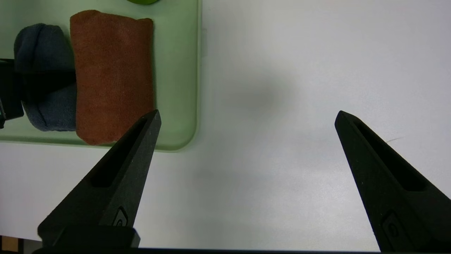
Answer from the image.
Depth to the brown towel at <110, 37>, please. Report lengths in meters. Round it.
0.23 m

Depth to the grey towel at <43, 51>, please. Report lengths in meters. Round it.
0.25 m

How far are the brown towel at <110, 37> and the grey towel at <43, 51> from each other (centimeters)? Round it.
9 cm

